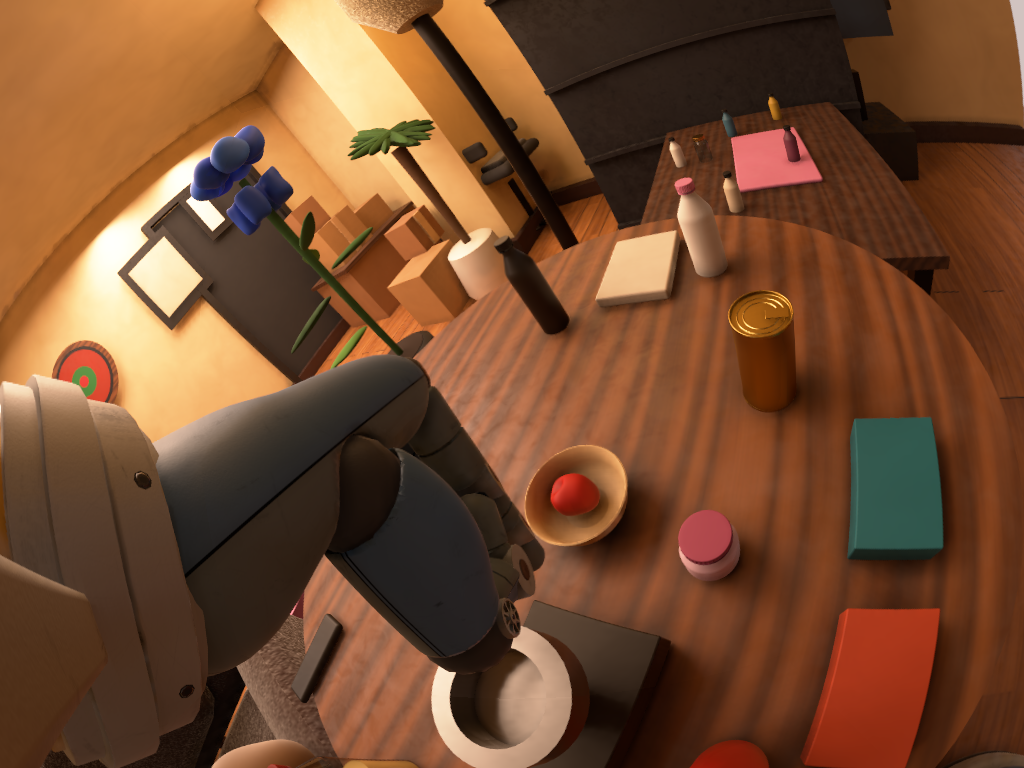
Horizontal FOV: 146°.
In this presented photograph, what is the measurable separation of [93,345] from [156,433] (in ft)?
3.286

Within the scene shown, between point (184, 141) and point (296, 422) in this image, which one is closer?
point (296, 422)

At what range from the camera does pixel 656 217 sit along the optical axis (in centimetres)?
121.6

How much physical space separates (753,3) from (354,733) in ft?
8.466

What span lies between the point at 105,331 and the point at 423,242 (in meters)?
3.019

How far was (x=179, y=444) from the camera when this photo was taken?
68 millimetres

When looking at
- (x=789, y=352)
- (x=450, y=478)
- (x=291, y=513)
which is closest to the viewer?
(x=291, y=513)

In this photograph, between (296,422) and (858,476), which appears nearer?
(296,422)

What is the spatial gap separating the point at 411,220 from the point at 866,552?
9.845 feet

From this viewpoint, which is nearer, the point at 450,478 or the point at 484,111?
the point at 450,478

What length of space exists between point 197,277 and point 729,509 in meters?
4.147

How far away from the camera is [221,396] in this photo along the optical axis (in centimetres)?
311.3

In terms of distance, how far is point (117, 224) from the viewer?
7.102 feet

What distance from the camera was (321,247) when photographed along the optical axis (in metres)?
3.261

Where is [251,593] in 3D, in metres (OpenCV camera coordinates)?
(-0.054, 0.043, 0.062)

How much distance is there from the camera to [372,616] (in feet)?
1.603

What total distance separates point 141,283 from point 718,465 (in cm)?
414.8

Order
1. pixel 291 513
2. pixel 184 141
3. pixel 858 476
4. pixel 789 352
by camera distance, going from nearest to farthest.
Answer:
pixel 291 513, pixel 858 476, pixel 789 352, pixel 184 141

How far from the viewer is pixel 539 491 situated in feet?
1.489

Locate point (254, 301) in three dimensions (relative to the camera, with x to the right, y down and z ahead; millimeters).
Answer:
(-2560, -820, 3358)

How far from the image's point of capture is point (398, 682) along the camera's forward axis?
39.5 cm

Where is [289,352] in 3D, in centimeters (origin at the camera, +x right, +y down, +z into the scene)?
(-228.4, -32.3, 367.0)

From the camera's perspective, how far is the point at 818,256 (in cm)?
46.3
